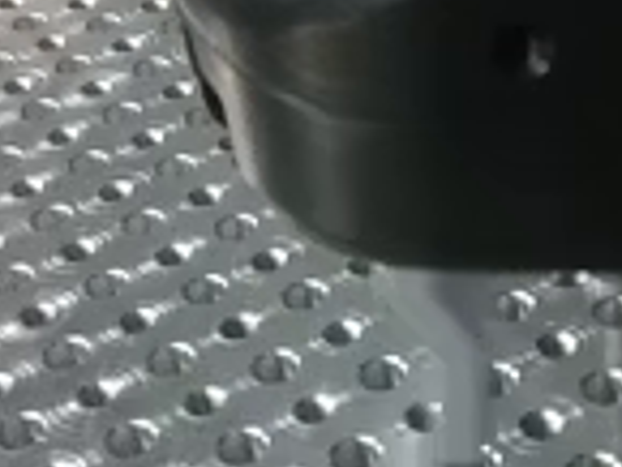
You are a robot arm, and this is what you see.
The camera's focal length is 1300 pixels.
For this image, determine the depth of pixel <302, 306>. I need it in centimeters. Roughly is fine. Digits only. 25
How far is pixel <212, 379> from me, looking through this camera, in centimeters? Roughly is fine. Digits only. 24
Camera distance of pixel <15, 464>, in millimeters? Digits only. 230
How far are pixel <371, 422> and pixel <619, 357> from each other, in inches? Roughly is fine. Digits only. 2
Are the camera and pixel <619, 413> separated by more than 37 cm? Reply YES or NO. NO
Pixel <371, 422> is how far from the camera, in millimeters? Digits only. 223
